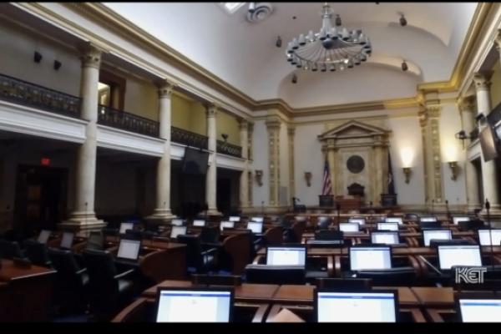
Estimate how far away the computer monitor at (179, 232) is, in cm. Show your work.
Opposite edges: (170, 232), (186, 232)
True size ≈ 32.0 cm
Apparent size = 186 − 170 = 16 px
Focal length ≈ 360 px
Depth = focal length × true size ÷ apparent size = 360 × 32.0 ÷ 16 = 720.0 cm
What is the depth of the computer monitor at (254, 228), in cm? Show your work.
Opposite edges: (246, 227), (263, 227)
True size ≈ 37.6 cm
Apparent size = 263 − 246 = 17 px
Depth = focal length × true size ÷ apparent size = 360 × 37.6 ÷ 17 = 796.2 cm
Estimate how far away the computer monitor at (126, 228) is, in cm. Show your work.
Opposite edges: (119, 228), (133, 228)
True size ≈ 30.0 cm
Apparent size = 133 − 119 = 14 px
Depth = focal length × true size ÷ apparent size = 360 × 30.0 ÷ 14 = 771.4 cm
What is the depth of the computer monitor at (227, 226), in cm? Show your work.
Opposite edges: (219, 225), (234, 225)
True size ≈ 37.2 cm
Apparent size = 234 − 219 = 15 px
Depth = focal length × true size ÷ apparent size = 360 × 37.2 ÷ 15 = 892.8 cm
